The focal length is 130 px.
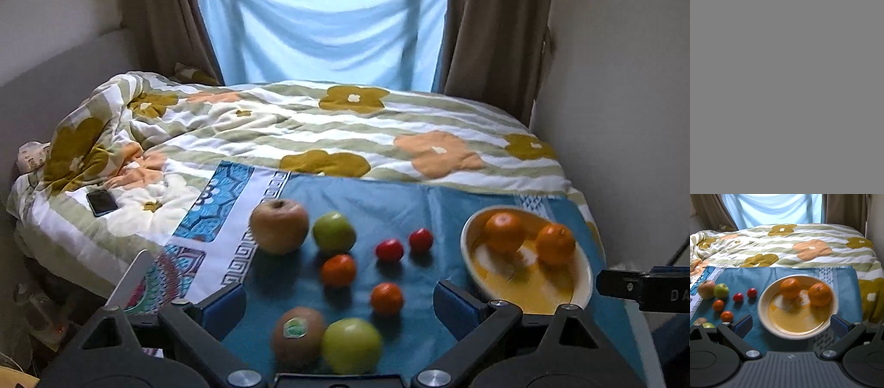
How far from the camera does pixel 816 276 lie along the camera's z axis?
16.98 inches

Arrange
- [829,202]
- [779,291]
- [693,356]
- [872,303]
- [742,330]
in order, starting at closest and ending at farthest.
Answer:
[693,356], [742,330], [779,291], [872,303], [829,202]

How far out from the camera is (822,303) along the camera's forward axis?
0.31 meters

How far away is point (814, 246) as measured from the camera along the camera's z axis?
0.91m

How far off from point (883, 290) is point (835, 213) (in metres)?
1.08

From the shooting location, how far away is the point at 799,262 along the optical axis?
0.83 meters

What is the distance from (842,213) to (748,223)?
1249 mm

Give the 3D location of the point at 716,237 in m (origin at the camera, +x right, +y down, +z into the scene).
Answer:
(-0.817, -0.602, 1.267)

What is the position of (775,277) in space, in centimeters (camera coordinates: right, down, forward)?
(-4.1, -4.7, 45.0)

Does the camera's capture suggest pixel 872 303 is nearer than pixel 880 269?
Yes

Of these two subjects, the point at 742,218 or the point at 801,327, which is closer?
the point at 801,327

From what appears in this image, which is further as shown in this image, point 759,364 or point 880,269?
point 880,269

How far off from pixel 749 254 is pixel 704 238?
812 millimetres

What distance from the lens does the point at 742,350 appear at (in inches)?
2.44

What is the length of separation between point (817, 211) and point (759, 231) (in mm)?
758

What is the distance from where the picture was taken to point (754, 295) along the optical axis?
1.274 ft

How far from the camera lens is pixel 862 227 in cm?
115.5

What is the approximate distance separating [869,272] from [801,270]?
1.501 ft

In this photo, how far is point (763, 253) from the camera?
93.4cm

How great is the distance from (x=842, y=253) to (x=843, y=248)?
77mm

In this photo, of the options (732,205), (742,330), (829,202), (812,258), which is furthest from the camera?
(732,205)

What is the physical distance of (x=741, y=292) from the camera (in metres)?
0.42

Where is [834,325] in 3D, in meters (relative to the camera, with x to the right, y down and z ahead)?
(0.047, 0.035, 0.122)
